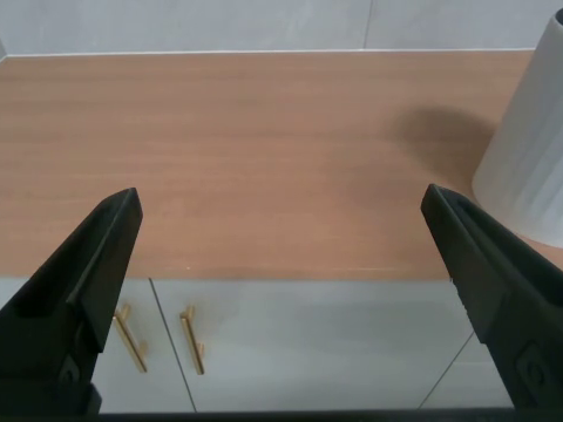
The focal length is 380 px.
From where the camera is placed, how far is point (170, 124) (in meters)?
0.617

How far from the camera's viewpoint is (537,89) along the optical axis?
0.352 meters

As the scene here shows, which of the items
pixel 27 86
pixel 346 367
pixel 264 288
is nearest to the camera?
pixel 264 288

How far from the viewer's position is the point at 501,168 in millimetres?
408

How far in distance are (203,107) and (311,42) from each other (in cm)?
32.4

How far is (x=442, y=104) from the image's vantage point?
67.5cm

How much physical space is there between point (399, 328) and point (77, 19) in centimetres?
85.4

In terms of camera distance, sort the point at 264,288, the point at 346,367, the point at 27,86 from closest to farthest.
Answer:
the point at 264,288
the point at 346,367
the point at 27,86

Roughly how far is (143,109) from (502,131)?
53.8 cm

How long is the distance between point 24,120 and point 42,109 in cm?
4.0

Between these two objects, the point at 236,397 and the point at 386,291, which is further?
the point at 236,397

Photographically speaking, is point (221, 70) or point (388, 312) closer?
point (388, 312)

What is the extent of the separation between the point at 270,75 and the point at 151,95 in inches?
9.09

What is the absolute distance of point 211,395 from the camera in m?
0.656

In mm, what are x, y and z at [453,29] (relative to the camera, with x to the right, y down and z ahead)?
(360, -382, 831)

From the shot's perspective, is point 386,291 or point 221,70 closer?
point 386,291

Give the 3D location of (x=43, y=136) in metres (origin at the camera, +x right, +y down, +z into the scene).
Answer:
(-0.385, -0.121, 0.594)

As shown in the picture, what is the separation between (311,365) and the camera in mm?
559

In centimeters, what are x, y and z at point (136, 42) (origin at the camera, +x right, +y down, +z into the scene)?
(-31.9, -37.0, 82.2)

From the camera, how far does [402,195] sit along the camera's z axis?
0.499 m

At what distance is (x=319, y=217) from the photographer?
46.8cm

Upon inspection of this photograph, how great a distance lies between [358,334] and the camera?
485 mm

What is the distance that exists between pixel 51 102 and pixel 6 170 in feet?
0.661
